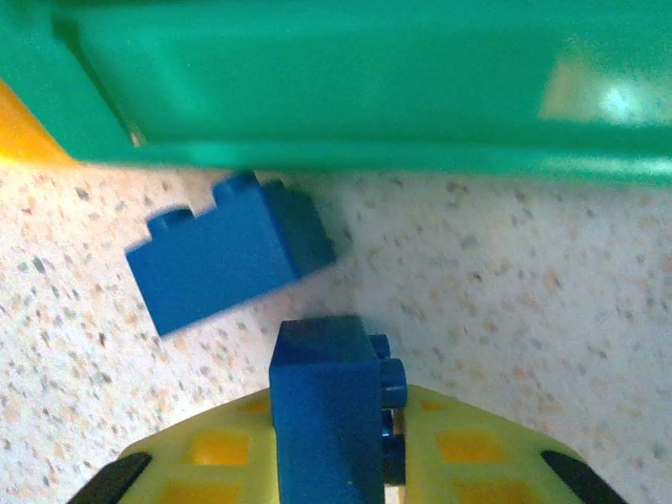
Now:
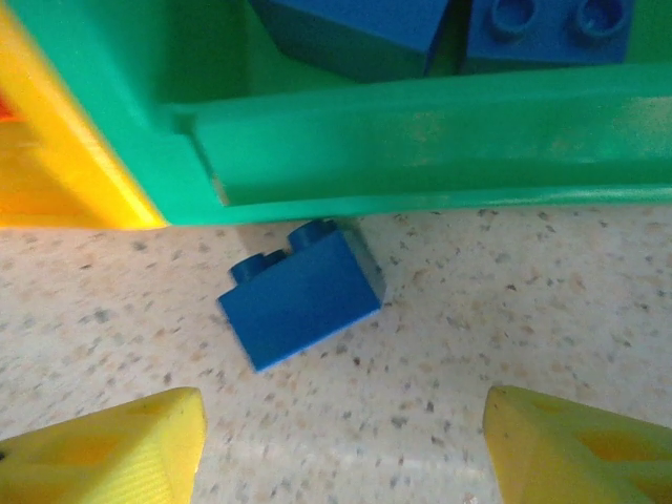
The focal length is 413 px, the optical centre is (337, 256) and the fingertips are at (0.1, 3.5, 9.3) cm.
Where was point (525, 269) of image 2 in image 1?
[494, 257]
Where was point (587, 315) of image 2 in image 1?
[560, 317]
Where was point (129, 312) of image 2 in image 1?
[67, 264]
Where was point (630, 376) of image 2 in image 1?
[602, 392]
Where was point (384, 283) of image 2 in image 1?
[334, 258]
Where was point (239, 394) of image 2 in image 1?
[173, 362]
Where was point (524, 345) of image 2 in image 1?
[484, 344]
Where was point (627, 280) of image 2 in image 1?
[611, 282]
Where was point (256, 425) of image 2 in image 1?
[187, 398]
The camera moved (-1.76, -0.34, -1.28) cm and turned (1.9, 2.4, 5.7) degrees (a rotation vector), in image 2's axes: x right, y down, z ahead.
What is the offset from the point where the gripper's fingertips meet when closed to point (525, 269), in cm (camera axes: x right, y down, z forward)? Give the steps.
Same point in image 1: (494, 257)
Lens distortion: small
Without the rotation = (494, 257) rotated by (-1.9, -2.4, -5.7) degrees = (475, 256)
Disparity in x = 475 - 525 = -50 px
Pixels from centre = 475 - 337 = 138 px
Depth = (focal length * move right - pixels from centre * move ahead) / disparity = (413 * (-1.76) - 138 * (-1.28)) / (-50) = (-726.88 - (-176.64)) / (-50) = -550.24 / (-50) = 11.0 cm
Right of the camera = (x - centre x) * depth / focal length = (525 - 337) * 11.0 / 413 = 5.0 cm
Down from the camera = (y - centre y) * depth / focal length = (269 - 256) * 11.0 / 413 = 0.3 cm
Offset = (right, down, depth) - fingertips = (5.0, 0.3, 11.0) - (0.1, 3.5, 9.3) = (4.9, -3.2, 1.7) cm
Would the fingertips close on that exact spot? no
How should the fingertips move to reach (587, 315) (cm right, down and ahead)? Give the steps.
Same point in image 1: (560, 317)
Lens distortion: small
Without the rotation = (560, 317) rotated by (-1.9, -2.4, -5.7) degrees = (545, 308)
Disparity in x = 545 - 587 = -42 px
Pixels from centre = 545 - 337 = 208 px
Depth = (focal length * move right - pixels from centre * move ahead) / disparity = (413 * (-1.76) - 208 * (-1.28)) / (-42) = (-726.88 - (-266.24)) / (-42) = -460.64 / (-42) = 11.0 cm
Right of the camera = (x - centre x) * depth / focal length = (587 - 337) * 11.0 / 413 = 6.7 cm
Down from the camera = (y - centre y) * depth / focal length = (315 - 256) * 11.0 / 413 = 1.6 cm
Offset = (right, down, depth) - fingertips = (6.7, 1.6, 11.0) - (0.1, 3.5, 9.3) = (6.6, -1.9, 1.7) cm
Would the fingertips close on that exact spot? no
